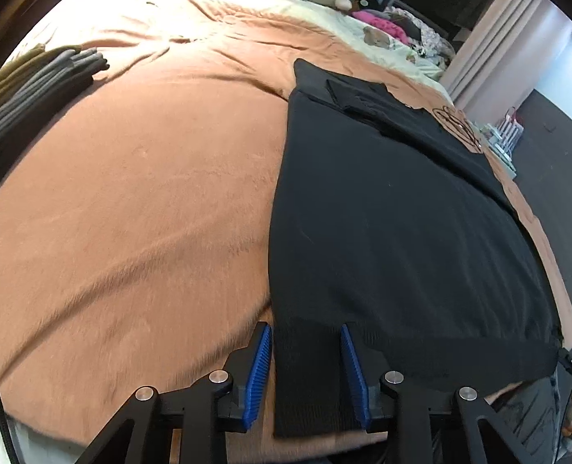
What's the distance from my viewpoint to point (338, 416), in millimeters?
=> 95
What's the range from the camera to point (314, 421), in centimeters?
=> 9.1
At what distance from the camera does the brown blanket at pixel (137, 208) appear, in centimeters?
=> 13.5
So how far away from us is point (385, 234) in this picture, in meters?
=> 0.184
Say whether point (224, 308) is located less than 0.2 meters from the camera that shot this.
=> Yep.
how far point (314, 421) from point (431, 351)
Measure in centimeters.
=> 9.4
